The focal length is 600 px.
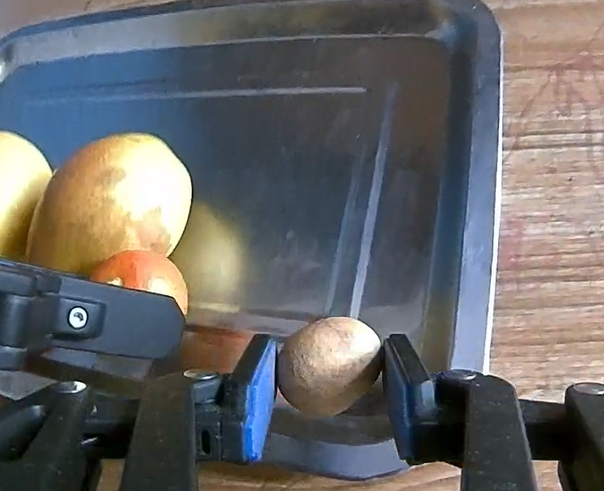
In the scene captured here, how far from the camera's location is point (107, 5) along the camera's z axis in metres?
0.331

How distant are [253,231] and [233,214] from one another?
12 mm

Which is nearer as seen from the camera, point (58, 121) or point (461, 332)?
point (461, 332)

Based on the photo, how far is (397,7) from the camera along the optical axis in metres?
0.245

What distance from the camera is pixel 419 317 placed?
19.0 centimetres

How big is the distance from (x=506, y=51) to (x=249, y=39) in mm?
119

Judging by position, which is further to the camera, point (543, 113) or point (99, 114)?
point (99, 114)

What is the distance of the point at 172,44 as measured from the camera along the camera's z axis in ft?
0.940

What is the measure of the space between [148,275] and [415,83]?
132mm

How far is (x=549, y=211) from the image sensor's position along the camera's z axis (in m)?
0.194

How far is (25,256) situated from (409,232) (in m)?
0.142

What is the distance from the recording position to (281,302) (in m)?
0.207

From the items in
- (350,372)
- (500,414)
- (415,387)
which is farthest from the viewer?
(350,372)

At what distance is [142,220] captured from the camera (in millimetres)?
195

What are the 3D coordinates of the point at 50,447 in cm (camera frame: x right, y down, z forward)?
(-3.3, 2.7, 7.1)

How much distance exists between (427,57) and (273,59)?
70 millimetres

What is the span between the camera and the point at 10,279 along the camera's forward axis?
0.427ft

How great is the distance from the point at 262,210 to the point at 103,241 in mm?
63

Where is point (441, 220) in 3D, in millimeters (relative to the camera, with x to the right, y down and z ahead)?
(48, -8, 203)

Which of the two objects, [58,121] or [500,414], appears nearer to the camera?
[500,414]

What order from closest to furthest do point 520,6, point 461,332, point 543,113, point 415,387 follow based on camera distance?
point 415,387 < point 461,332 < point 543,113 < point 520,6

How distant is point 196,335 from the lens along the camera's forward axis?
0.684 feet

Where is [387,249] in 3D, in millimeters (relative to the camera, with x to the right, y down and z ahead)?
(29, 2, 205)
